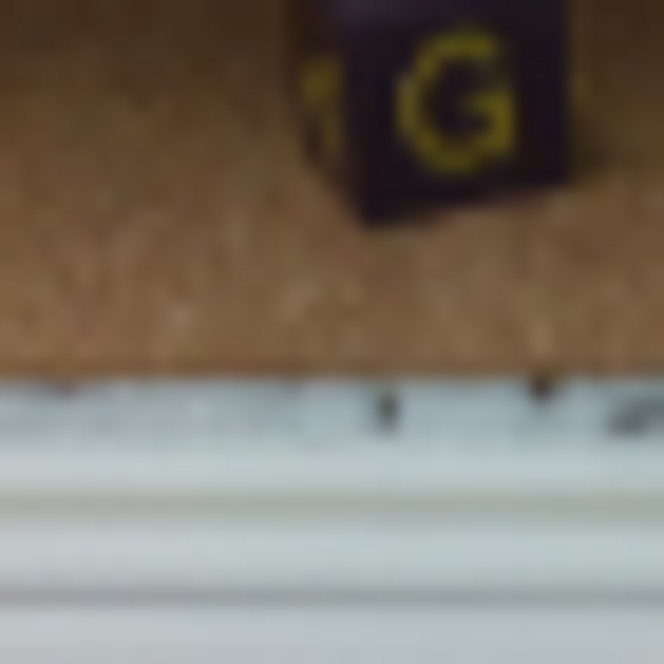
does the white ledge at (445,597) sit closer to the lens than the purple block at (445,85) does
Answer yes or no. Yes.
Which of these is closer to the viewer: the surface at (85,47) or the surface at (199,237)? surface at (199,237)
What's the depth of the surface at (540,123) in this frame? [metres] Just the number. 0.306
